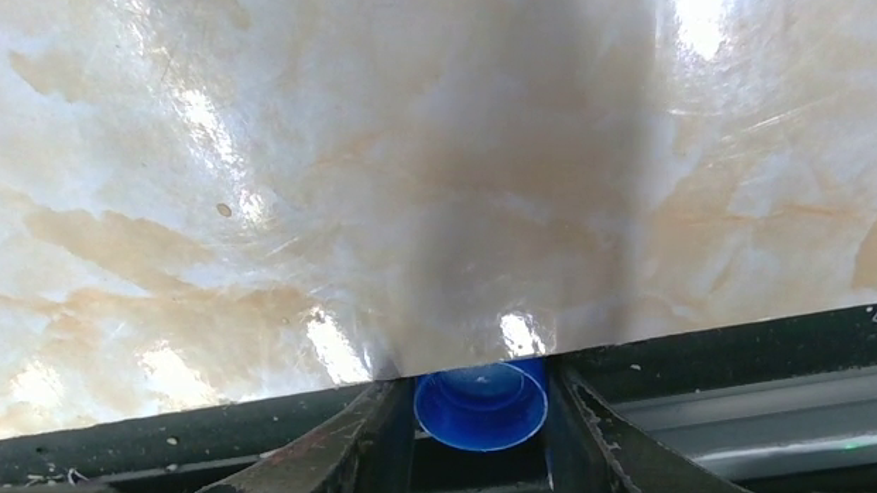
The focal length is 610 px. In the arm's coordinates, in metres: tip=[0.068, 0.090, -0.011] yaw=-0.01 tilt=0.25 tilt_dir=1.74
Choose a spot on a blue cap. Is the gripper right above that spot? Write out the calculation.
Blue cap: at (480, 407)
Where the gripper would land: (481, 372)
Gap right in the image: about 0.000 m
Gap up in the image: about -0.006 m
Image right, in the arm's axes = (cos(yaw), sin(yaw)) = (cos(-0.01), sin(-0.01)) = (1.000, -0.010)
Image up, in the arm's axes = (-sin(yaw), cos(yaw)) = (0.010, 1.000)
Move = gap right * image right + gap up * image up = 0.000 * (1.000, -0.010) + (-0.006) * (0.010, 1.000) = (0.000, -0.006) m
Target = tip + move = (0.068, 0.090) + (0.000, -0.006) = (0.068, 0.084) m
Length of the move = sqrt(0.000^2 + (-0.006)^2) = 0.006 m
Lined up (within 0.02 m)? 0.006 < 0.02, so yes
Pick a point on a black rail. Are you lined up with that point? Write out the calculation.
Black rail: at (816, 355)
Where the gripper would land: (481, 372)
Gap right in the image: about 0.079 m
Gap up in the image: about 0.010 m
Image right, in the arm's axes = (cos(yaw), sin(yaw)) = (cos(-0.01), sin(-0.01)) = (1.000, -0.010)
Image up, in the arm's axes = (-sin(yaw), cos(yaw)) = (0.010, 1.000)
Move = gap right * image right + gap up * image up = 0.079 * (1.000, -0.010) + 0.010 * (0.010, 1.000) = (0.079, 0.009) m
Target = tip + move = (0.068, 0.090) + (0.079, 0.009) = (0.147, 0.099) m
Length of the move = sqrt(0.079^2 + 0.009^2) = 0.080 m
Lined up (within 0.02 m)? 0.080 >= 0.02, so no
